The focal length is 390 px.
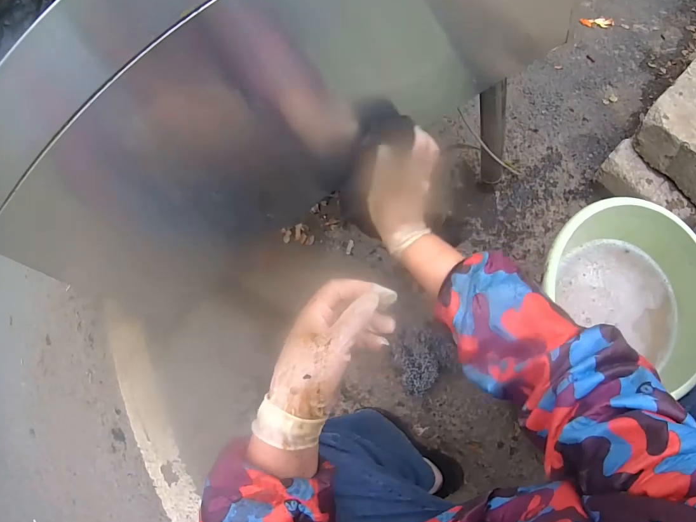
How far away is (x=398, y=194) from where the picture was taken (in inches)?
16.43

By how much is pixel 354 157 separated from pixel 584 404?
36.0 centimetres

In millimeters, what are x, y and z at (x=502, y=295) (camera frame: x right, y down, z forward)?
(146, 33, 348)

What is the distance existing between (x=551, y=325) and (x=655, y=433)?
15.5 cm

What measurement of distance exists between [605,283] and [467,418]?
38.7cm

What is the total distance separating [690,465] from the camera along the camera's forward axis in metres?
0.131

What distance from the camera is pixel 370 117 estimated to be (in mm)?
441

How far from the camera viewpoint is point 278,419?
0.281 meters

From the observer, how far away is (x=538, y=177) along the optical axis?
847mm

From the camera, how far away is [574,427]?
225 mm

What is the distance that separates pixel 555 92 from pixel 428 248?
0.857m

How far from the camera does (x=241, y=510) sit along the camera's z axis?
27.7 centimetres

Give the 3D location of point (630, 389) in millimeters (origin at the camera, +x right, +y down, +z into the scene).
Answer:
(206, 96, 219)

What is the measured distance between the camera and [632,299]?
550 mm

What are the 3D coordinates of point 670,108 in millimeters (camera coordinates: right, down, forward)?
(662, -325, 553)

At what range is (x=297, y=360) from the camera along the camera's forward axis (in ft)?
0.948
